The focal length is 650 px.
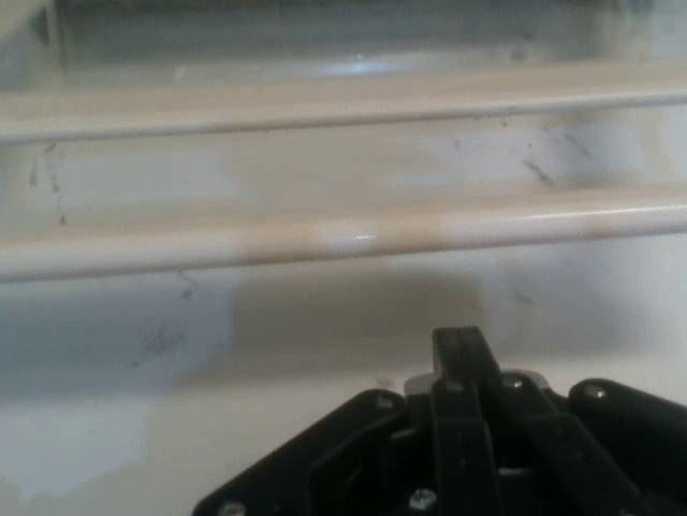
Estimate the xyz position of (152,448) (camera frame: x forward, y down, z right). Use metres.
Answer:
(0.307, 0.090, -0.090)

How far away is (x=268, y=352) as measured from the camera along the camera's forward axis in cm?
33.0

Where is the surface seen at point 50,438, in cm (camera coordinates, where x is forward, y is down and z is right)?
(31.0, 8.6, -13.9)

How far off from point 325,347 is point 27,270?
0.506 ft

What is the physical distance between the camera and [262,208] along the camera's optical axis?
1.224ft

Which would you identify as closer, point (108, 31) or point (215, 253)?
point (215, 253)

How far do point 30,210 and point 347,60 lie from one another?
0.214 metres

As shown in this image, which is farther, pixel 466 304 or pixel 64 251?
pixel 466 304

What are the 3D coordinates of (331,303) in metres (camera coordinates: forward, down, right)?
(0.343, 0.025, -0.007)

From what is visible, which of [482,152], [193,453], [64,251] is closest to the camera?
[64,251]

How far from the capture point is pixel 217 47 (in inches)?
16.93

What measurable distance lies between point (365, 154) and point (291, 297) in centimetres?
10.3

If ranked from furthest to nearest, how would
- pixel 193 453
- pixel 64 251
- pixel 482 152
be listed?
pixel 482 152 → pixel 193 453 → pixel 64 251

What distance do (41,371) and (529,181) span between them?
0.282 meters

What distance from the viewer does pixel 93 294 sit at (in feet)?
1.136

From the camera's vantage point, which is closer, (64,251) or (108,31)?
(64,251)

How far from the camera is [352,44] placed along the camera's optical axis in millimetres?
431

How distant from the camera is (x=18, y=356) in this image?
33.0 cm

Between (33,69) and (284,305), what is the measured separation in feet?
0.761

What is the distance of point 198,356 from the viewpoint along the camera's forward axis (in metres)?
0.329

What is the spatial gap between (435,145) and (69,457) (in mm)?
258

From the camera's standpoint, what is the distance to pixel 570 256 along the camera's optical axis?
0.356 metres

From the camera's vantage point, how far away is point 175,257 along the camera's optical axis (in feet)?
0.722
